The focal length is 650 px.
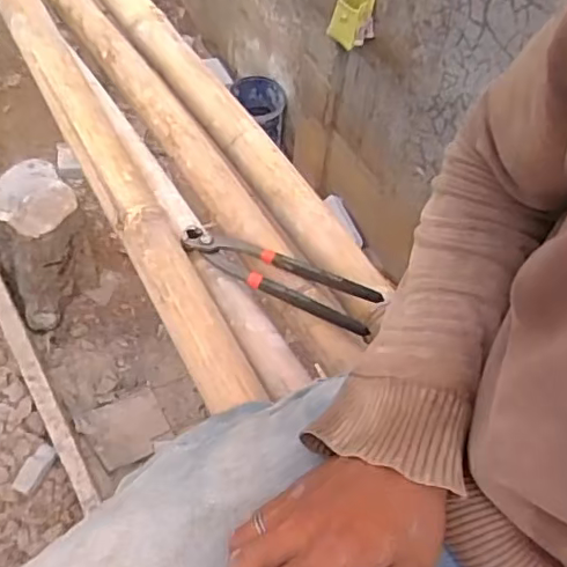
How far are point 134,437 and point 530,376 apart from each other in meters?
2.517

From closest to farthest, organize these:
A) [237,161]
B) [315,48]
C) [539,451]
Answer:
[539,451] → [237,161] → [315,48]

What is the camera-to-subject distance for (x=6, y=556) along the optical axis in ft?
7.654

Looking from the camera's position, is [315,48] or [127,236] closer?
[127,236]

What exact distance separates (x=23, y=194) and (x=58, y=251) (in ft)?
0.856

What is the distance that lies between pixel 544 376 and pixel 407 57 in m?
2.172

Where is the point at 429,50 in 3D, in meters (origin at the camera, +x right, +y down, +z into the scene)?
(0.495, -0.789, 2.197)

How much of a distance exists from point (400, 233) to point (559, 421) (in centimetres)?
255.6

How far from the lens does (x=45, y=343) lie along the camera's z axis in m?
2.788

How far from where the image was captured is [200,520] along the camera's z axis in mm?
447

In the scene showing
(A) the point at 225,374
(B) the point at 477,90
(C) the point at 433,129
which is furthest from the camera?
(C) the point at 433,129

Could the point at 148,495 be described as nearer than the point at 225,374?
Yes

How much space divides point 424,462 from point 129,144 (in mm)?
533

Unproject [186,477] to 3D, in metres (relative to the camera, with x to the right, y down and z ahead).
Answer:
(-0.068, 0.136, 0.459)

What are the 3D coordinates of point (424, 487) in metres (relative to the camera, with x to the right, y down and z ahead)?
(0.083, 0.120, 0.384)

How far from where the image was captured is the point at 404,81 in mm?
2384

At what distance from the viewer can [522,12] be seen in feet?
5.934

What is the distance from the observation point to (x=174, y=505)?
0.453 metres

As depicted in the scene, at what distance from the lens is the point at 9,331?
2669 millimetres

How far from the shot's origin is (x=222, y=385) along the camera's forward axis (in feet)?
2.066

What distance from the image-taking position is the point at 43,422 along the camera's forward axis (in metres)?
2.560

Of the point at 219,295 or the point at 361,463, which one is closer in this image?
the point at 361,463

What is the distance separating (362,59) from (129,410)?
1.701 metres
